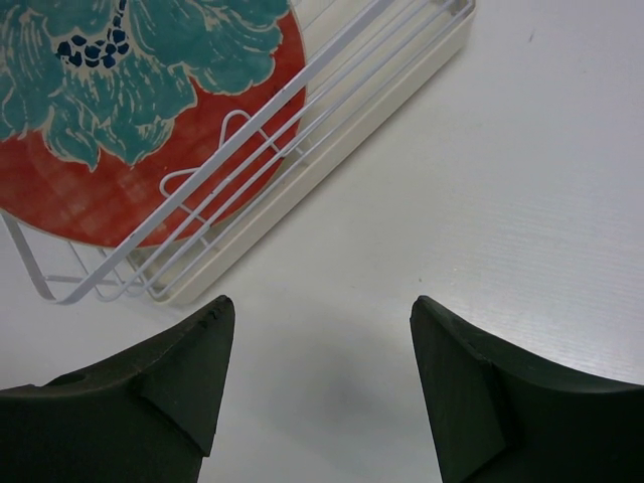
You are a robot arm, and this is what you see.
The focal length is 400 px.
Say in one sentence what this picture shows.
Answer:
A red plate with a teal flower design sits in a white wire rack on a pale surface, with two black gripper fingers in front.
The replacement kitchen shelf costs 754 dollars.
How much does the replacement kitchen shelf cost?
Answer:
The replacement kitchen shelf costs 754 dollars.
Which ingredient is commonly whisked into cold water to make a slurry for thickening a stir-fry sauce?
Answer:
Cornstarch
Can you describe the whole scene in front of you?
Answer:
A white wire rack sits diagonally at the upper left, holding a round red plate decorated with a large teal flower. The rest of the pale surface is mostly bare. My two black gripper fingers reach in from the bottom of the view, with nothing between them.
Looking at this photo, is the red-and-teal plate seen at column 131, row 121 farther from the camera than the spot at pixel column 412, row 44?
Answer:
no
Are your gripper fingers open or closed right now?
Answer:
Open
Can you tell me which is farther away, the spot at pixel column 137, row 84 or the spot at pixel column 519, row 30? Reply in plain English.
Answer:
the spot at pixel column 519, row 30
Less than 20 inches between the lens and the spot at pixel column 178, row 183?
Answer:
yes
